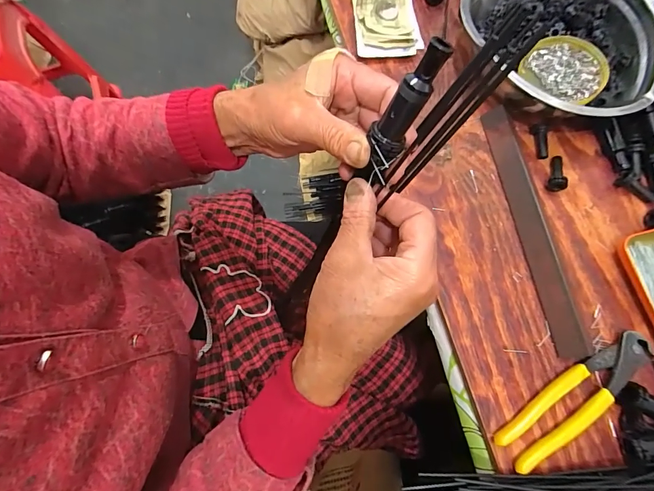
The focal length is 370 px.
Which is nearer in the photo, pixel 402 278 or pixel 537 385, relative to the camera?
pixel 402 278

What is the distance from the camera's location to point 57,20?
1.60 metres

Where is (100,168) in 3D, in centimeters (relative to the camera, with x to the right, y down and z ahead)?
(-19.8, -6.7, 32.1)

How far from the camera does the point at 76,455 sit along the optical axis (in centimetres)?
19.2

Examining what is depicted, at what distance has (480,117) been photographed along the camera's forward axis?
0.42 m

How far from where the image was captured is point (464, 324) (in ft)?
1.16

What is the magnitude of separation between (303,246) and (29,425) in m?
0.41

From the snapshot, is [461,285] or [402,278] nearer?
[402,278]

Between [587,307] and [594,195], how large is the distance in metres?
0.12

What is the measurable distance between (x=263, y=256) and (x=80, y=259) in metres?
0.29

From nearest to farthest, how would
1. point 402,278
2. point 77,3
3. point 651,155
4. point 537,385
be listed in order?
1. point 402,278
2. point 537,385
3. point 651,155
4. point 77,3

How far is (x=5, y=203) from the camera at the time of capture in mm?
199

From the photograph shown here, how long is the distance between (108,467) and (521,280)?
366 millimetres

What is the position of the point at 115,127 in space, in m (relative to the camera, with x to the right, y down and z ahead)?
(-0.178, -0.099, 0.309)

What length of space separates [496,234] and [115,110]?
37.3 centimetres

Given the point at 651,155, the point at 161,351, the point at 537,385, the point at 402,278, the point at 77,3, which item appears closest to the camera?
the point at 402,278

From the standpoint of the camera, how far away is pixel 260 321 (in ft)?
1.47

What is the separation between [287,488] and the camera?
0.791 ft

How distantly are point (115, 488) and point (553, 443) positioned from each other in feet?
1.10

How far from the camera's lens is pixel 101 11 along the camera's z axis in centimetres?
160.7

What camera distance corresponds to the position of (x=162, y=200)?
1.23 m

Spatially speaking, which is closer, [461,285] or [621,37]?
[461,285]

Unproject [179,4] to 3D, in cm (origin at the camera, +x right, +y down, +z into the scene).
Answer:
(-66.7, -108.7, 165.8)
